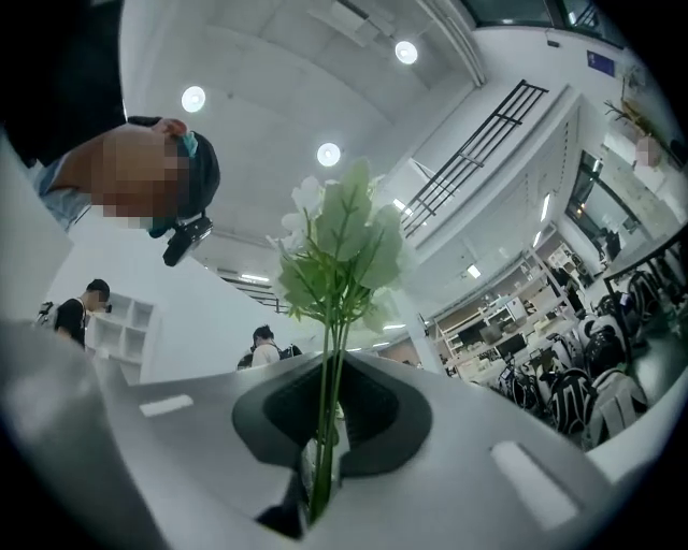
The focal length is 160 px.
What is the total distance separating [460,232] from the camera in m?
2.206

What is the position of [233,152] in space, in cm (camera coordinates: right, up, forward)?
(-290.4, 331.0, 339.0)

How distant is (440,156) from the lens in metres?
2.776

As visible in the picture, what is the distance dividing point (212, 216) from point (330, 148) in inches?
180.81

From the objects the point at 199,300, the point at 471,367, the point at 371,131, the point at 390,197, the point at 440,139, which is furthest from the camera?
the point at 390,197

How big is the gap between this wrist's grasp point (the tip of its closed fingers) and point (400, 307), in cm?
292.5

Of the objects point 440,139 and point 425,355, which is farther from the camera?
point 440,139

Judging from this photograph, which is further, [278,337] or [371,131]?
[371,131]

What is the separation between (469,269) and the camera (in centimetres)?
322.0

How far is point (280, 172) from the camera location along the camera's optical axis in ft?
13.466

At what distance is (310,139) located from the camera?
11.567 ft

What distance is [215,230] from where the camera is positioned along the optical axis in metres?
5.022

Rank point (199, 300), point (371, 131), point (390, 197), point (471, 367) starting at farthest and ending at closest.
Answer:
point (390, 197) > point (371, 131) > point (471, 367) > point (199, 300)

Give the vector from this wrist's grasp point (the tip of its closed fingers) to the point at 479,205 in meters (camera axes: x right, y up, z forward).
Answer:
(2.109, 1.048, 1.776)

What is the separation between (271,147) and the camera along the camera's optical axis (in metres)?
3.539

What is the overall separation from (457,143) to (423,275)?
2.957 meters

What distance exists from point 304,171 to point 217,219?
137.27 inches

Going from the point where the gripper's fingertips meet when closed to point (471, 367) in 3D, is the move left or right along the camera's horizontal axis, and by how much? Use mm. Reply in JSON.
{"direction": "right", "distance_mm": 2162}

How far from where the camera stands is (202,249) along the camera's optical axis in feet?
17.850

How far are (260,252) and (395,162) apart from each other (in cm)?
564.9

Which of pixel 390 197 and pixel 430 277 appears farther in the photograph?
pixel 390 197

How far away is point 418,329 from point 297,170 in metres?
4.894

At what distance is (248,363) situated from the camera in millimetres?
1608

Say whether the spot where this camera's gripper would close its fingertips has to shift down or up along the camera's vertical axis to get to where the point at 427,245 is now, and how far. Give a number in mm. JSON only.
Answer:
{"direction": "up", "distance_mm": 508}

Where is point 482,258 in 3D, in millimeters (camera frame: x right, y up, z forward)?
(3465, 333, 3196)

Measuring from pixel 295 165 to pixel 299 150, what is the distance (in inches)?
17.49

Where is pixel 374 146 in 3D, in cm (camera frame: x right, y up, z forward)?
(98.5, 351.7, 383.4)
